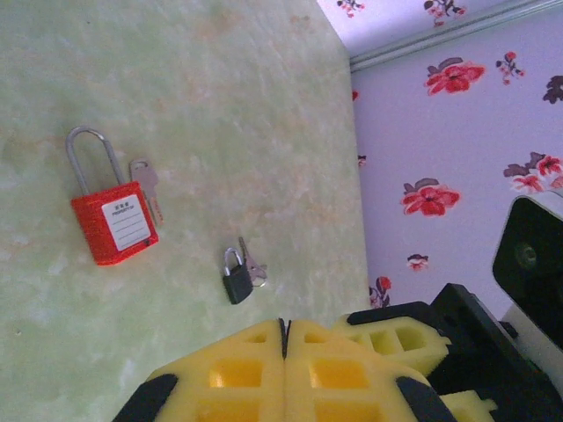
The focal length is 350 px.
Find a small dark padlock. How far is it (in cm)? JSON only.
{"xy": [237, 281], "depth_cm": 32.9}
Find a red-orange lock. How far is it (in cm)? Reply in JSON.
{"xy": [114, 217], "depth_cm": 21.4}
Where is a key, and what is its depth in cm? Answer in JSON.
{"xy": [143, 173], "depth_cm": 26.2}
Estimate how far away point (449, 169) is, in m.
0.736
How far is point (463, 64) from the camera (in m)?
0.748
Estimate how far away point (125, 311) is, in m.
0.234
